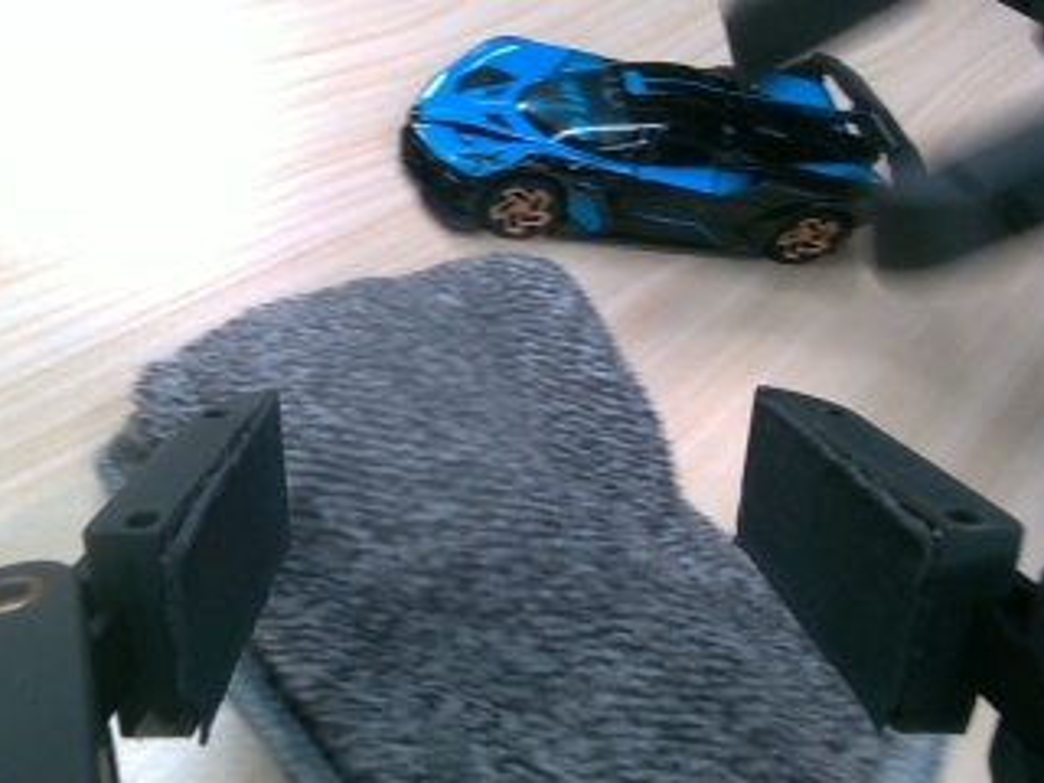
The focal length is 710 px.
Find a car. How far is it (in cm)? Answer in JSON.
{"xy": [647, 145], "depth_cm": 19.9}
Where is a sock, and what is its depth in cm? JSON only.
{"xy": [487, 487], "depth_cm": 13.4}
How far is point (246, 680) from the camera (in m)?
0.12
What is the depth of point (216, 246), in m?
0.19
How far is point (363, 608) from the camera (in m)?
0.13
